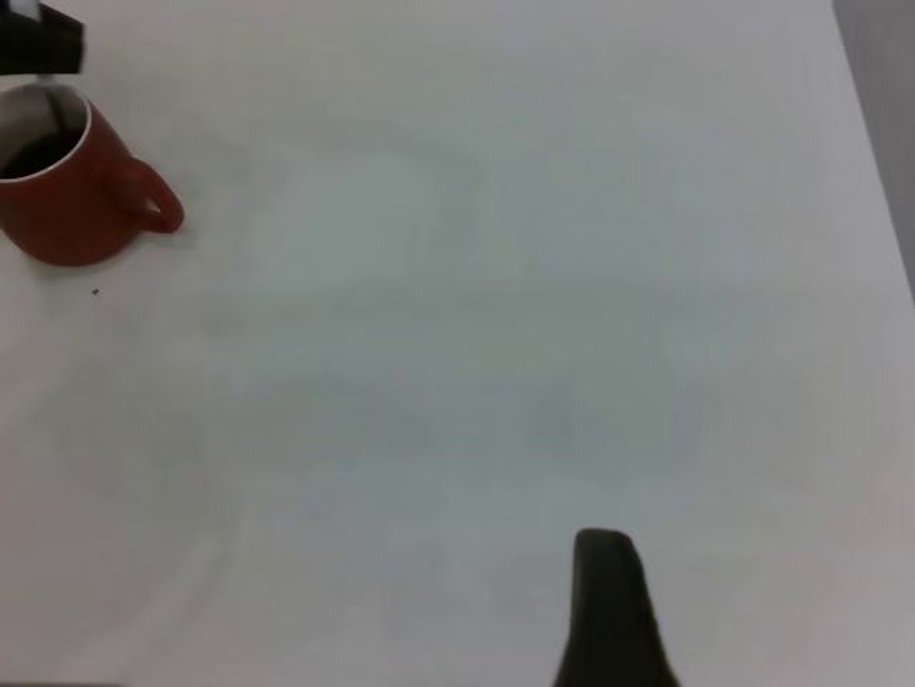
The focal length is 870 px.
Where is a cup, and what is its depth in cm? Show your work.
Position in the image: (65, 199)
Endpoints: (92, 103), (92, 264)
Size in the image = 264 - 103 = 161 px
Physical size: about 10.5 cm
Distance from the camera = focal length * physical size / size in the image = 870 * 10.5 / 161 = 56.7 cm
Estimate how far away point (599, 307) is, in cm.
55.3
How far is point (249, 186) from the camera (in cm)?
60.8
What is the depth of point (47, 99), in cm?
54.7
